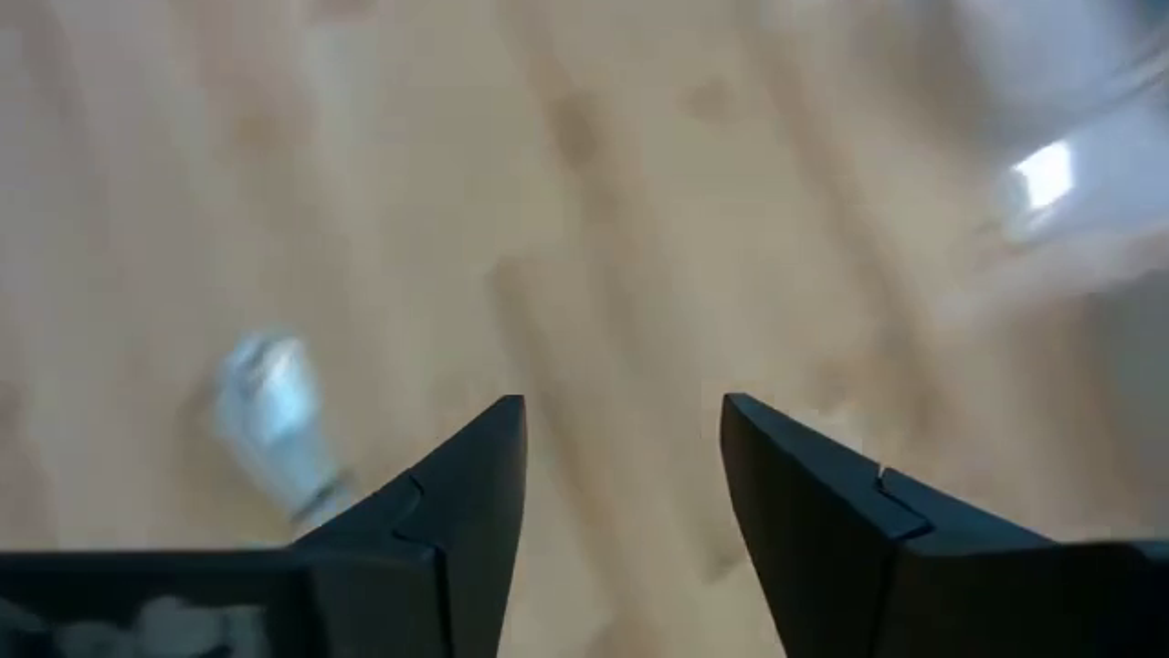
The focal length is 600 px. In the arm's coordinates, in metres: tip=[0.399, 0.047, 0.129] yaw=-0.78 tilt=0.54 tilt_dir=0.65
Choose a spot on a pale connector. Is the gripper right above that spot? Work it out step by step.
Pale connector: pixel (274, 421)
Spot straight below the gripper: (577, 430)
Error right in the image ≈ -0.113 m
Error up in the image ≈ 0.002 m
Image right, in the arm's axes = (cos(yaw), sin(yaw)) = (cos(-0.78), sin(-0.78)) = (0.711, -0.703)
Image up, in the arm's axes = (-sin(yaw), cos(yaw)) = (0.703, 0.711)
Move = error right * image right + error up * image up = -0.113 * (0.711, -0.703) + 0.002 * (0.703, 0.711) = (-0.079, 0.081) m
New position = tip + move = (0.399, 0.047) + (-0.079, 0.081) = (0.320, 0.128) m
Distance to move = sqrt((-0.079)^2 + 0.081^2) = 0.113 m
Lined up (within 0.02 m)? 0.113 >= 0.02, so no
